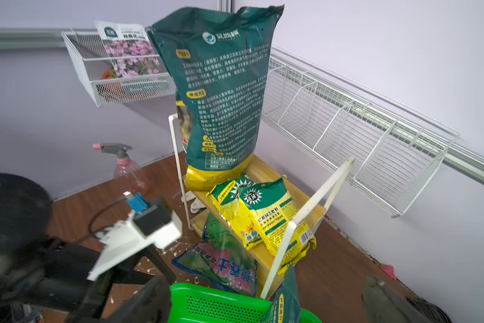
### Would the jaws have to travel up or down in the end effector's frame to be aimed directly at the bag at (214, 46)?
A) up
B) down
A

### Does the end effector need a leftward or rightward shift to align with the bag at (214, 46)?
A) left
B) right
A

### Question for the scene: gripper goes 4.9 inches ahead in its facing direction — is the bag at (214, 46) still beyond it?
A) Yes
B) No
A

